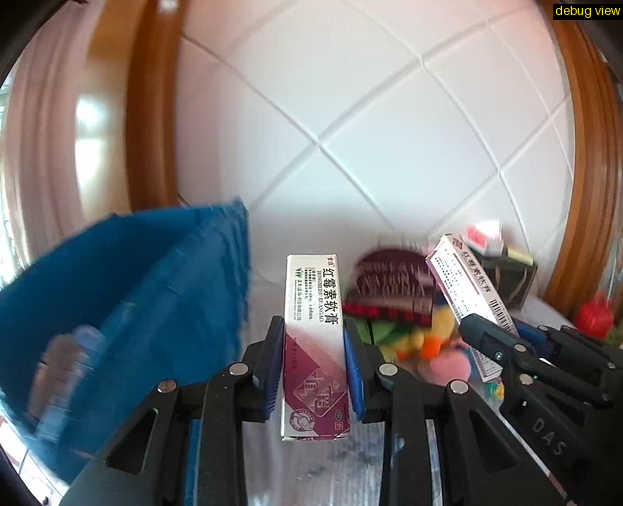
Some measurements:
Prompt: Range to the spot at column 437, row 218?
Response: Roughly 66.2 centimetres.

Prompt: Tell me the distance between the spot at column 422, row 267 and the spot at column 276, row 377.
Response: Roughly 43.2 centimetres.

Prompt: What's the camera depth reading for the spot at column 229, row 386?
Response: Roughly 6.8 centimetres.

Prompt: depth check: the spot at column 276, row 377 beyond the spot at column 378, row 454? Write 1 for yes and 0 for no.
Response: 0

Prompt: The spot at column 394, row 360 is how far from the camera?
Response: Roughly 44.0 centimetres.

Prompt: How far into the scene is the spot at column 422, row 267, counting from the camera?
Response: Roughly 44.8 centimetres.

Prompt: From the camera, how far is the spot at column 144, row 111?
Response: Roughly 45.3 centimetres.

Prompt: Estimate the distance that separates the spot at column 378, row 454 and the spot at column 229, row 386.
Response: Roughly 37.5 centimetres.

